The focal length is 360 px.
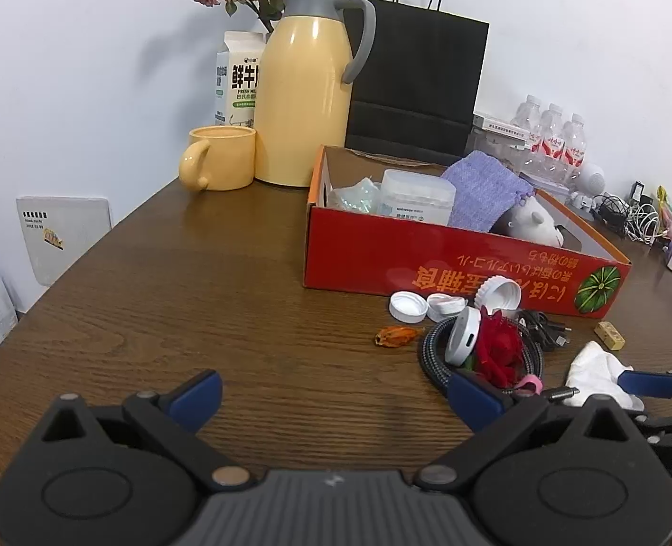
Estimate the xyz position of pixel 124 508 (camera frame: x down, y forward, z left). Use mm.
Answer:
(40, 42, 36)

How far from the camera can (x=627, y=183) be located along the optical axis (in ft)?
2.268

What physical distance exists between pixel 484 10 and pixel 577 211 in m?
0.499

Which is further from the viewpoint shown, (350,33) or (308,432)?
(350,33)

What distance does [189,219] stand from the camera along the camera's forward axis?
0.377 metres

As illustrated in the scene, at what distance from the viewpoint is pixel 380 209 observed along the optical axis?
0.311 m

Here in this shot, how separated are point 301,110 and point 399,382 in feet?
1.236

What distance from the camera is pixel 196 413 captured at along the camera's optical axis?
0.359 ft

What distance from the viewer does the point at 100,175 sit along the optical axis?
0.753 m

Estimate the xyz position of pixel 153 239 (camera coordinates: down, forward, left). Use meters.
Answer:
(-0.035, 0.328, 0.187)

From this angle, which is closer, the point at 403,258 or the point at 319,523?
the point at 319,523

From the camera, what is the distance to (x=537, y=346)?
0.222 metres

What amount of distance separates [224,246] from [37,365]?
0.681ft

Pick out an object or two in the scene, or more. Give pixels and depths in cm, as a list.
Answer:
- desk (197, 301): 25.6 cm

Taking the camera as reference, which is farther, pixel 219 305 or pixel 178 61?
pixel 178 61

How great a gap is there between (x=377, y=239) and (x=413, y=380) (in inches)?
4.12

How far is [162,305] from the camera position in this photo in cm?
24.6

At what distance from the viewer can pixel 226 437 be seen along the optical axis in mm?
164
